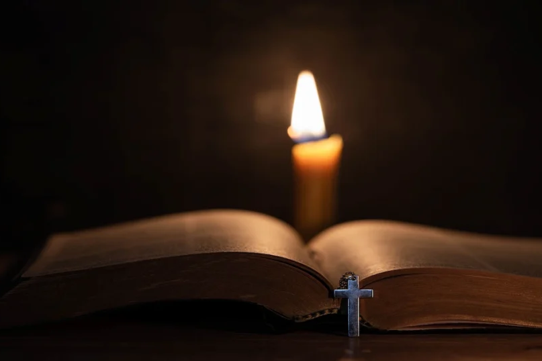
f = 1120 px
how long the candle flame at (306, 111) in real life
In m, please. Roughly is fine. Answer in JSON.
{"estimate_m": 0.03}
How far away does the candle flame at (306, 111) sit from the point where this was shot? In m, please. Roughly is fine. Answer in JSON.
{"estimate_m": 0.55}
How about the wax candle at (312, 162), does it exceed 0.05 m across? Answer in JSON.
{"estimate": false}
Confirm or deny: the candle flame at (306, 111) is wider than 0.03 m. Answer in JSON.
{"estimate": false}
From the camera's point of view, is the wax candle at (312, 162) or the silver cross pendant at (352, 300) farther away? Answer in JSON.
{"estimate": "wax candle"}
